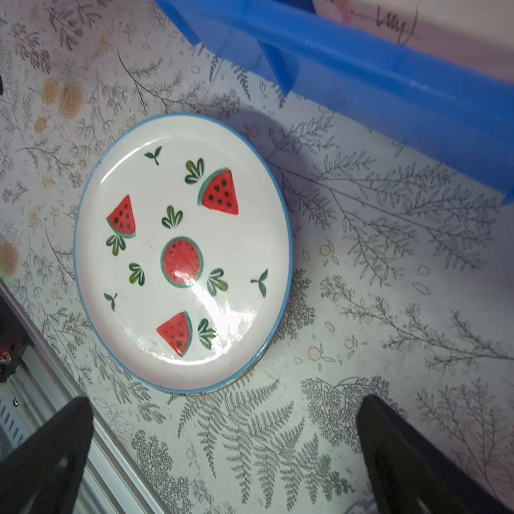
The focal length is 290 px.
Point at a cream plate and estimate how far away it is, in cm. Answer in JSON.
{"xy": [183, 255], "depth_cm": 24.4}
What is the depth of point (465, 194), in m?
0.180
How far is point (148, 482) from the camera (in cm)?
27.6
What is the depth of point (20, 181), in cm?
36.7
